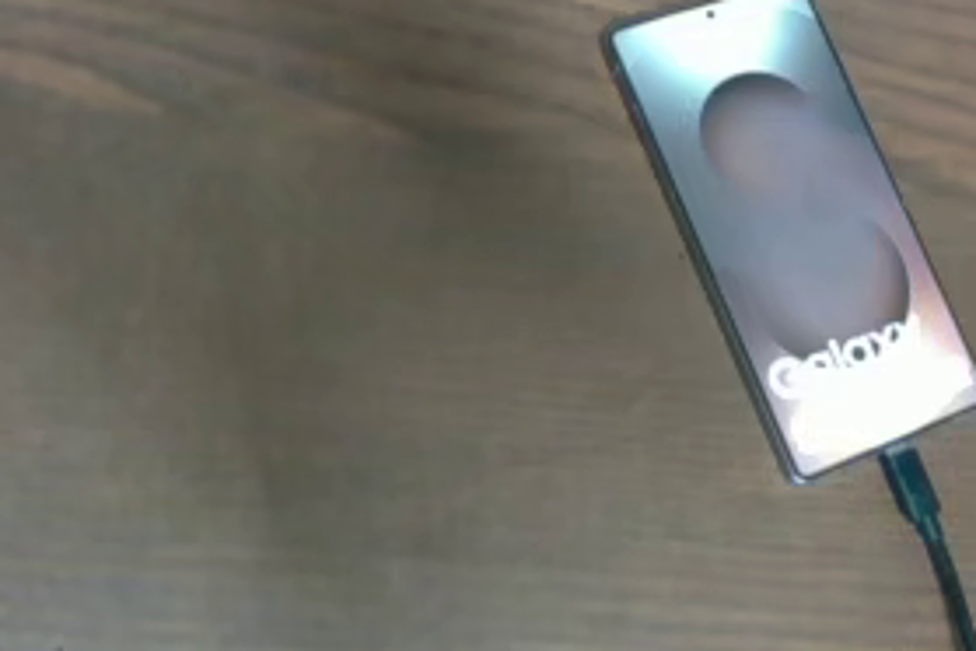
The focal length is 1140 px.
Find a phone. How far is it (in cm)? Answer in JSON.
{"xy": [844, 337], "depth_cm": 37.4}
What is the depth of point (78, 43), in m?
0.33
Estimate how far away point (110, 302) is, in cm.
32.1
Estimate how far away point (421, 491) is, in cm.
33.2
